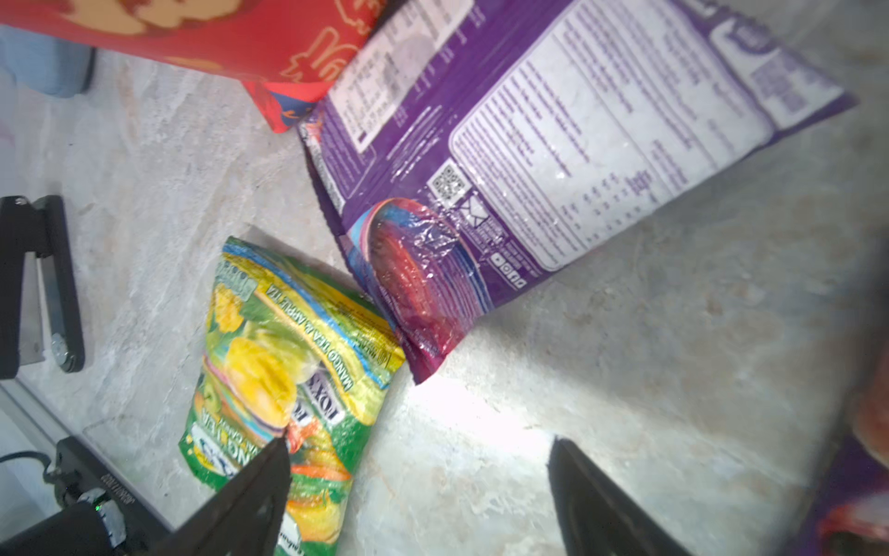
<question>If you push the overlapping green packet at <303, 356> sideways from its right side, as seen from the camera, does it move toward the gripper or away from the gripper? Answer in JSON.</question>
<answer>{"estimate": "away from the gripper"}</answer>
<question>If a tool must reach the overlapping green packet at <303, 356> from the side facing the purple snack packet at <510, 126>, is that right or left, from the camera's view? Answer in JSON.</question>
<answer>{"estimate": "right"}</answer>
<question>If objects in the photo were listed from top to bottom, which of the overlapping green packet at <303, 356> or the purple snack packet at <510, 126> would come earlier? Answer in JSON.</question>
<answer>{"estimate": "the purple snack packet"}</answer>
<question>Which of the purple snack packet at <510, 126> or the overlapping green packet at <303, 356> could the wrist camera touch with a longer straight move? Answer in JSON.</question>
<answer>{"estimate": "the overlapping green packet"}</answer>
